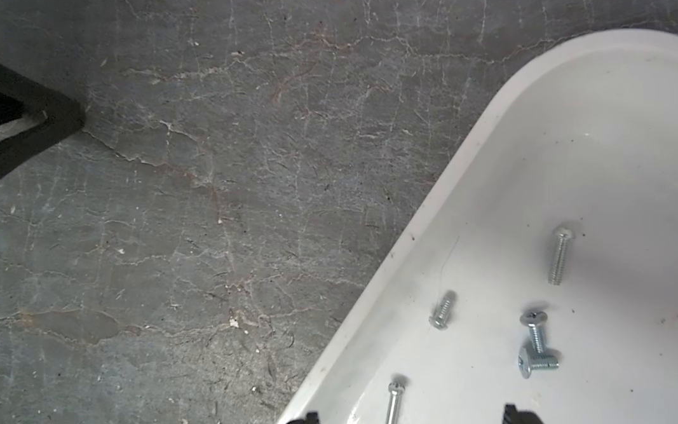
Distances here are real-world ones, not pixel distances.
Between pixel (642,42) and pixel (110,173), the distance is 0.251 metres.
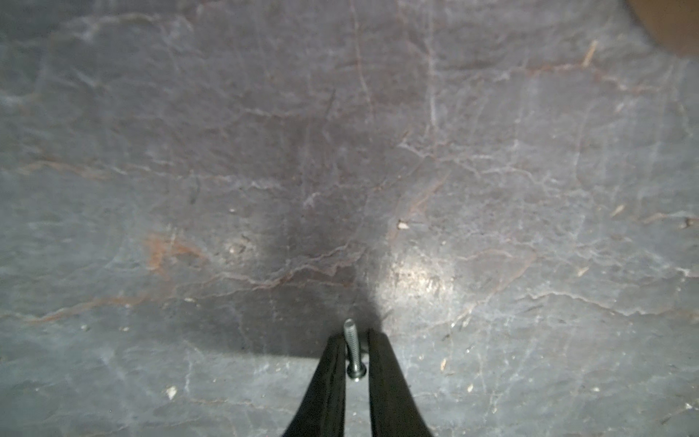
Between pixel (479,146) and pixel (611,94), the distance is 0.042 metres.
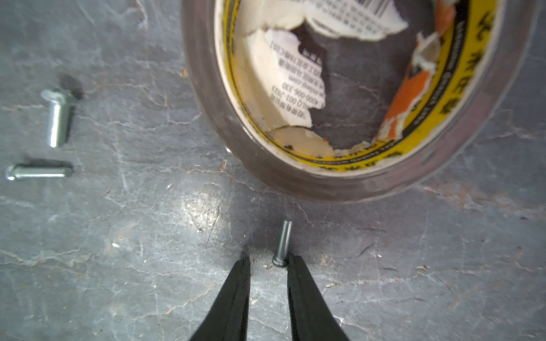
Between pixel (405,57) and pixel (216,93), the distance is 0.072 metres.
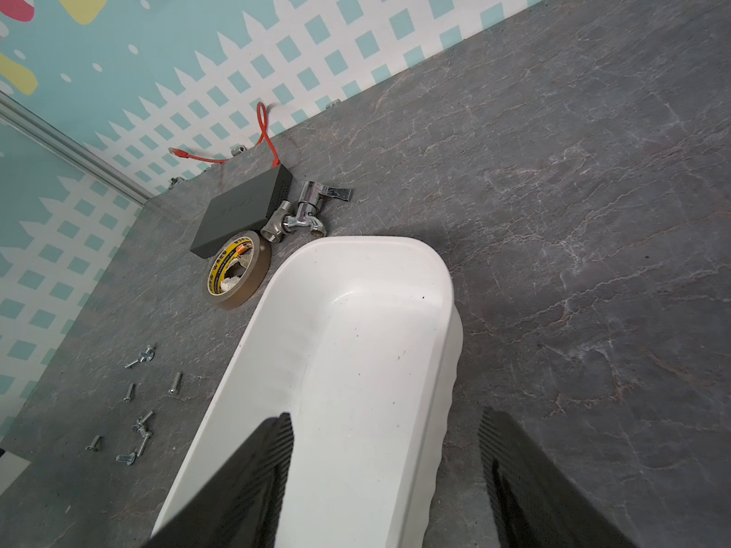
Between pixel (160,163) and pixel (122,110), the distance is 0.128 metres.
